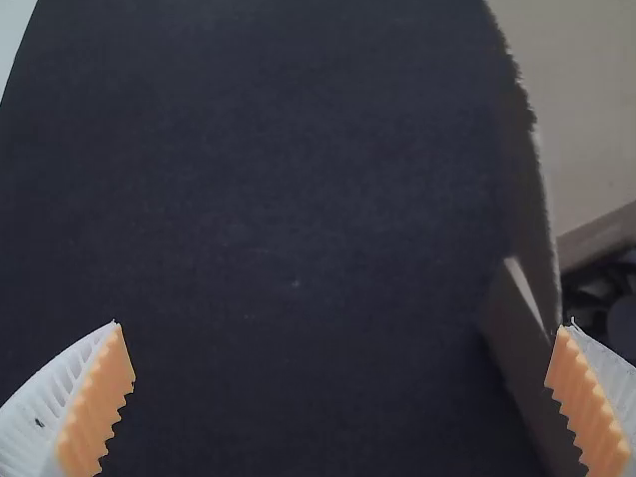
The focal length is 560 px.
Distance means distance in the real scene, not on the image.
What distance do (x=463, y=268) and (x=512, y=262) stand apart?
97mm

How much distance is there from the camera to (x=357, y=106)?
0.423 meters

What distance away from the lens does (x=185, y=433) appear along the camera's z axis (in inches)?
12.18

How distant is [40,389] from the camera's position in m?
0.103

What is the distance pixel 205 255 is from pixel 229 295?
0.036 meters

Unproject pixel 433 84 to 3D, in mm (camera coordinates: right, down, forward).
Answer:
(93, -126, 430)

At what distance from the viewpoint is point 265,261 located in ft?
1.190

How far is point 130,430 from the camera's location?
1.025 feet

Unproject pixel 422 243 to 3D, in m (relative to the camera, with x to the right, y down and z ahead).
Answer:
(0.068, 0.003, 0.358)

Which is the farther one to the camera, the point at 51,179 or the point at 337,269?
the point at 51,179

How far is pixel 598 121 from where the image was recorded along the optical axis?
0.771ft

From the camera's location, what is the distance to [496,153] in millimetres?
387

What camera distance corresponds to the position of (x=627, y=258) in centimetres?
31.3

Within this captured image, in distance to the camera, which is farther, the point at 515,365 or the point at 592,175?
the point at 515,365

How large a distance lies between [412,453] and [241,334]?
0.419ft

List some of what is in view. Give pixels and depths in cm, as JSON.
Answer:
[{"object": "black mat", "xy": [279, 198], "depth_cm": 38.6}]

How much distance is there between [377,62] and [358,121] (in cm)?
7.1
